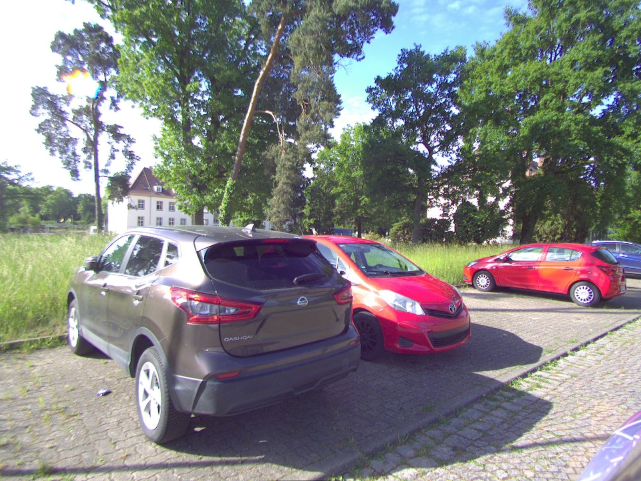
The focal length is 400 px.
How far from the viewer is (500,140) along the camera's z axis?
41.3 meters

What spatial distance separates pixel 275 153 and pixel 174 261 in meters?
24.3

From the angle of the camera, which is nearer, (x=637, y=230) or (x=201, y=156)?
(x=201, y=156)

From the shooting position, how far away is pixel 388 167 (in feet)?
120

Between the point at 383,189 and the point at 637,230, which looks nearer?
the point at 383,189

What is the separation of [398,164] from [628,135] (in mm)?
19092

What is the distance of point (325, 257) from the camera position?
3.54 m

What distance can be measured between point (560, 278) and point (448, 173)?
2482cm

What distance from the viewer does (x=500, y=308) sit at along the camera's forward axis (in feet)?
29.0

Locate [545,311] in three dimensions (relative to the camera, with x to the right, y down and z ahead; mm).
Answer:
(4860, 1474, 8780)

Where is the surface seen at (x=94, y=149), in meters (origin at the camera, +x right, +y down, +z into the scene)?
(-22.76, -8.79, 39.25)

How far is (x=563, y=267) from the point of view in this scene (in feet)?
33.6

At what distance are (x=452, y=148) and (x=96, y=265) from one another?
38.9 meters

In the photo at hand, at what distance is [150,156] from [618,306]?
3130cm

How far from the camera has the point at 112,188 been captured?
39.2m

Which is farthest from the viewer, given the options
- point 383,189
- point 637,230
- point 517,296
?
point 637,230

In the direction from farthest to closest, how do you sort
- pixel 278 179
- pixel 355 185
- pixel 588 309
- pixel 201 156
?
pixel 355 185
pixel 201 156
pixel 278 179
pixel 588 309

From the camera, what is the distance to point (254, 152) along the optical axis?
2824 cm

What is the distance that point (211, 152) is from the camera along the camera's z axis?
2914cm

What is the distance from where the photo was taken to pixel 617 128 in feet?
129

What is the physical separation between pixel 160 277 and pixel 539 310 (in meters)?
8.39

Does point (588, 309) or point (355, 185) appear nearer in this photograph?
point (588, 309)

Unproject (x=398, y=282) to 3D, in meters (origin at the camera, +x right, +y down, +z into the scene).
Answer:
(0.99, 0.52, 5.12)
